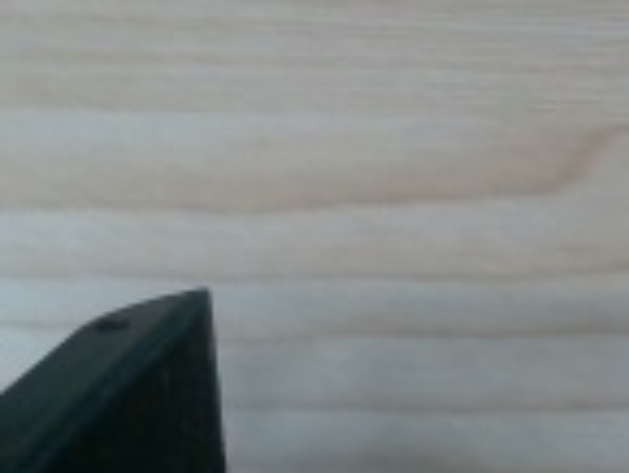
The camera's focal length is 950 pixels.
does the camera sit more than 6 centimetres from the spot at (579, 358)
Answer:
Yes.
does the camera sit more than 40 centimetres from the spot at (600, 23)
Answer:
No.
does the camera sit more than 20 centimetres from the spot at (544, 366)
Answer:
No.
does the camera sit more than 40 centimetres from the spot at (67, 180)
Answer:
No.
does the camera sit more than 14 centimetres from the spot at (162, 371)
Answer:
No.
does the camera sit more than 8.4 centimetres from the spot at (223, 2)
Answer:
Yes.
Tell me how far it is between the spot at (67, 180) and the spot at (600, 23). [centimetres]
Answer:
8.7
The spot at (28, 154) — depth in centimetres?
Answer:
15.6
